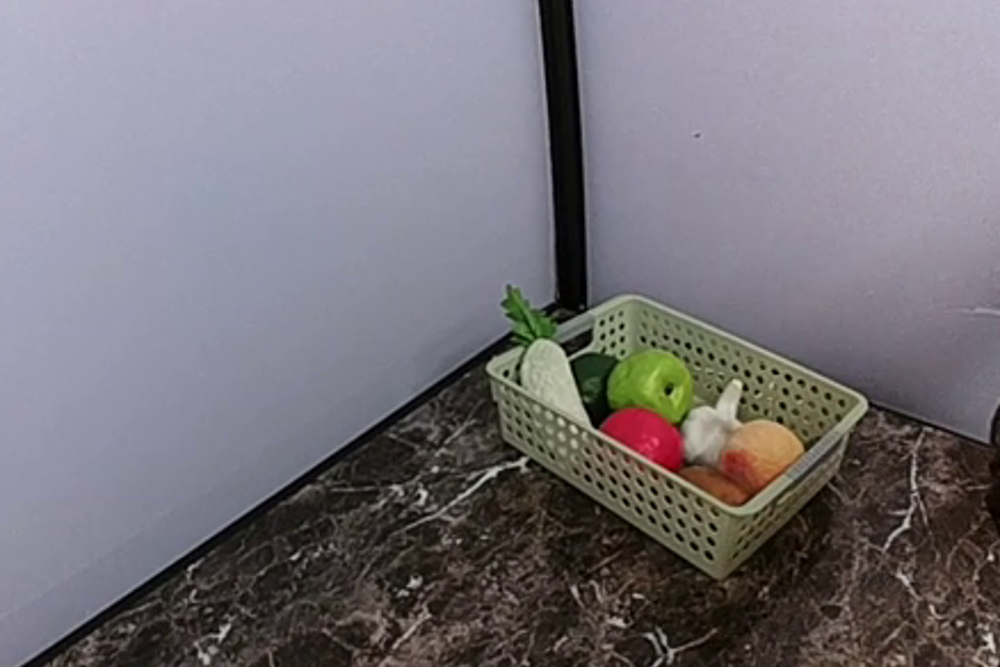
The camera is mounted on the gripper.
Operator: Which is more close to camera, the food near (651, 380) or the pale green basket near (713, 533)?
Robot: The pale green basket sits closer.
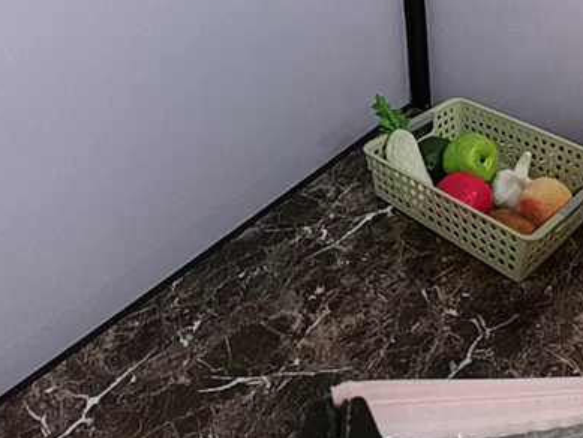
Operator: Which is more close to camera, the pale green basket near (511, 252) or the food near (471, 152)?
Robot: The pale green basket sits closer.
